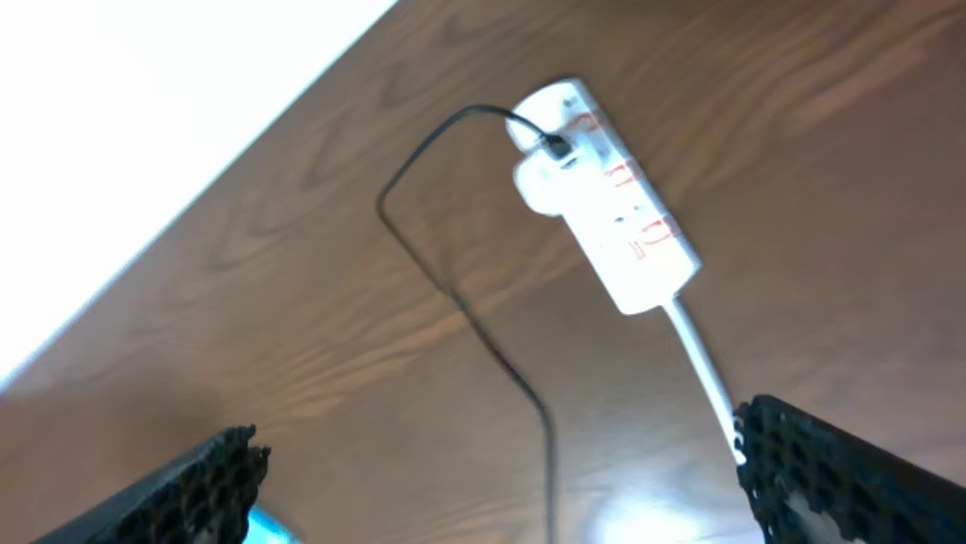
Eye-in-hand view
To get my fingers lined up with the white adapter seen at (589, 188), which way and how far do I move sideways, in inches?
Right by 3.4 inches.
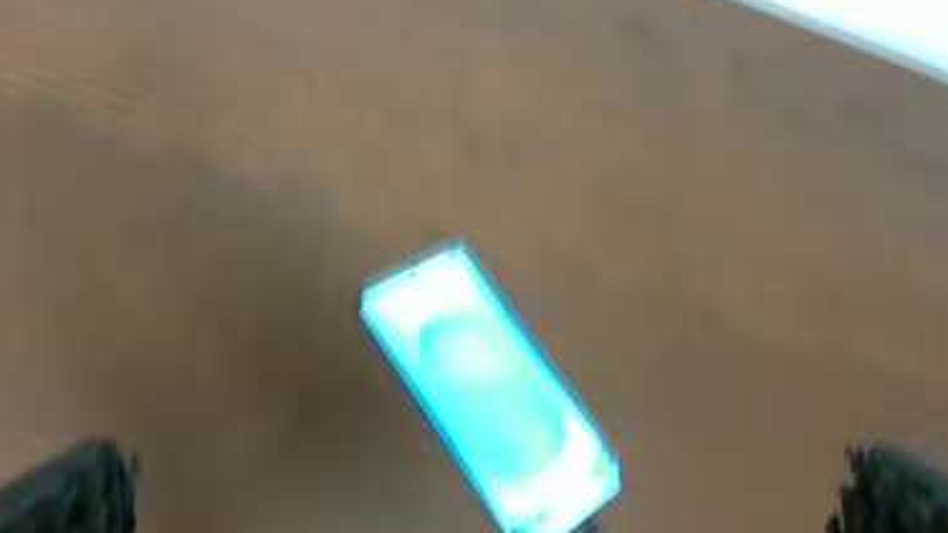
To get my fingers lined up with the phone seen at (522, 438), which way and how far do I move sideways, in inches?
Right by 0.7 inches.
